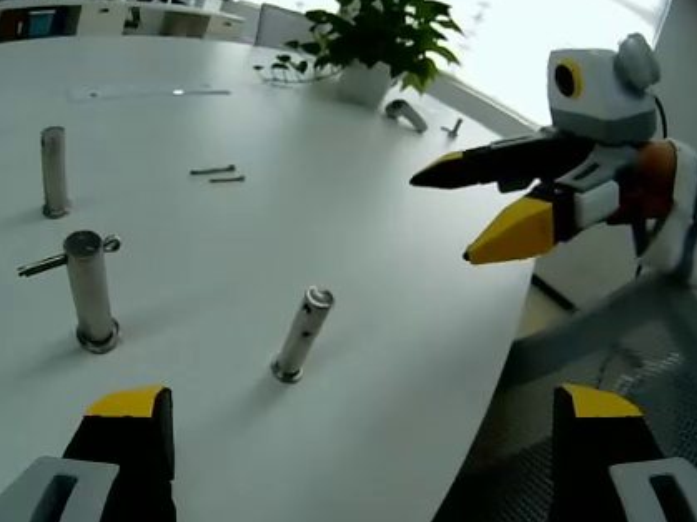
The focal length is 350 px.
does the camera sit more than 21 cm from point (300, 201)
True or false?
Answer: true
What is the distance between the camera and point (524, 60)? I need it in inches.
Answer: 74.4 in
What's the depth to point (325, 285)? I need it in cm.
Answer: 26.3 cm
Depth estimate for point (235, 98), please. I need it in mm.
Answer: 528 mm
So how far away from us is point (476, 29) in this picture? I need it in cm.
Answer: 198.6 cm
